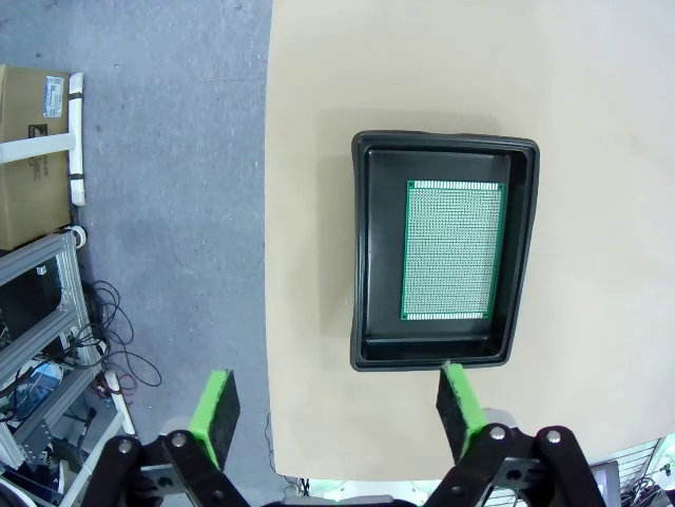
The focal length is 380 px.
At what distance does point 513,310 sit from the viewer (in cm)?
28.9

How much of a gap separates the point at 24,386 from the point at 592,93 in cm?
195.2

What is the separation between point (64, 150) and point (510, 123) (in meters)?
1.44

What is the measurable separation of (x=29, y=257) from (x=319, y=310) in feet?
3.77

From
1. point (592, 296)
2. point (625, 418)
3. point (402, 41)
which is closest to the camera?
point (402, 41)

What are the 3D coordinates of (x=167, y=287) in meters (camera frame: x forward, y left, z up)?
(1.304, 0.626, -0.107)

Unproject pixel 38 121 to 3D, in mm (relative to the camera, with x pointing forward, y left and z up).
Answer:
(915, 983, 449)

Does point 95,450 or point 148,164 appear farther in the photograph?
point 95,450

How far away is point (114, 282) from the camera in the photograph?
131.0cm

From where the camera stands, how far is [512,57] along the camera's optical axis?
24.9cm

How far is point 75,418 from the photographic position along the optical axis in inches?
59.42

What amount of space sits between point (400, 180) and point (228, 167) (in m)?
0.98

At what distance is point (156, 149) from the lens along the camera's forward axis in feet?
3.74

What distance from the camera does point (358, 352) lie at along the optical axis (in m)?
0.30

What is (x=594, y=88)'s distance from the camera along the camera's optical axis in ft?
0.82

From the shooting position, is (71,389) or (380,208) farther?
(71,389)

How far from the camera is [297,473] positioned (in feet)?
1.32

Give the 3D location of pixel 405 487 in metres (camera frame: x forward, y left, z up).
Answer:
(0.570, -0.117, -0.394)

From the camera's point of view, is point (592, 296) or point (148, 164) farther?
point (148, 164)

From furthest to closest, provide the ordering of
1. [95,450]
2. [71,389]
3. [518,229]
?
1. [95,450]
2. [71,389]
3. [518,229]

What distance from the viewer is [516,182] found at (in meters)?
0.27

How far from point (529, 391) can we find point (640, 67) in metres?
0.35

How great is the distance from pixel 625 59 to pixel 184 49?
1.20 metres
